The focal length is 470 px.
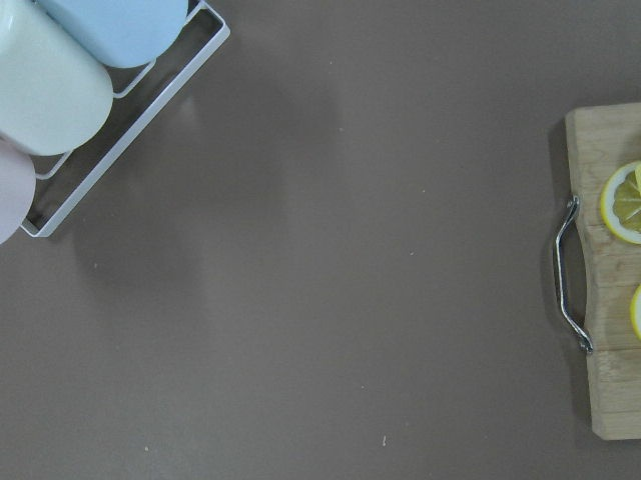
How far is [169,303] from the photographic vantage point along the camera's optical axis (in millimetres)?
371

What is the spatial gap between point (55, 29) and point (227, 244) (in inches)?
7.11

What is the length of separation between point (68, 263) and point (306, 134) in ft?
0.720

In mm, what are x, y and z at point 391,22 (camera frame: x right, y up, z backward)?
(54, 169, -356)

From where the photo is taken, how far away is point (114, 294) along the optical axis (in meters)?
0.375

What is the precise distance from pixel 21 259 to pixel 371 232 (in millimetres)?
286

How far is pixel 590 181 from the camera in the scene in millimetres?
328

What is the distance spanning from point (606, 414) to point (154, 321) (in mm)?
343

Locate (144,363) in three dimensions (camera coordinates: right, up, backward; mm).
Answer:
(-141, -97, -373)

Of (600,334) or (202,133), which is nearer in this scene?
(600,334)

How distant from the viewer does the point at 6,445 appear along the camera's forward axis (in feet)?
1.256

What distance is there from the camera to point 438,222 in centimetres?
35.3

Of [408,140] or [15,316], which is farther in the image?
[15,316]

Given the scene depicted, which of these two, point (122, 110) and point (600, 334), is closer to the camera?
point (600, 334)

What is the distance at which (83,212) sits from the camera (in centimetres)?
37.7

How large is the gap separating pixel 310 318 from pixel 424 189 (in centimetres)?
13.2

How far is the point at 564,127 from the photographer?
0.345 meters

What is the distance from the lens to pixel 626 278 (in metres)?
0.326

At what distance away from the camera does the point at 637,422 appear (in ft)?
1.070

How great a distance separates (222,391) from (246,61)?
261 mm

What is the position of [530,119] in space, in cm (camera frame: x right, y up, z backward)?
(15.6, 9.2, -34.8)
